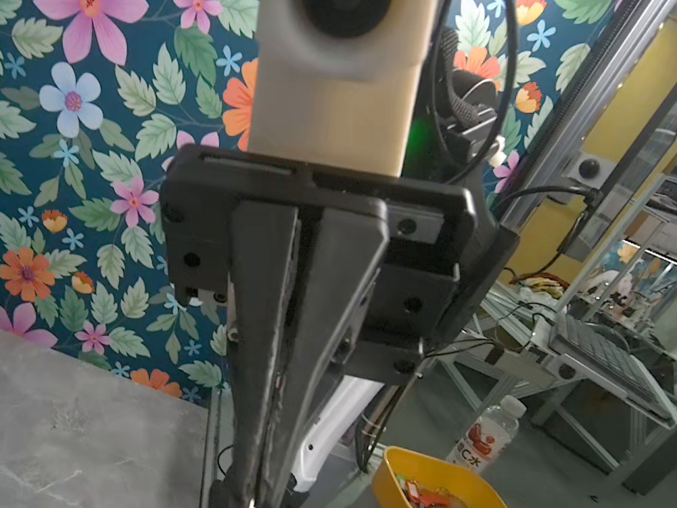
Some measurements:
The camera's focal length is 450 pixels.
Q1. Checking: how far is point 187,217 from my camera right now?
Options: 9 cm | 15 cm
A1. 15 cm

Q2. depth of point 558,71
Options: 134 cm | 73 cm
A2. 73 cm

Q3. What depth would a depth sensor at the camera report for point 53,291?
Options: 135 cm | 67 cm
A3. 67 cm

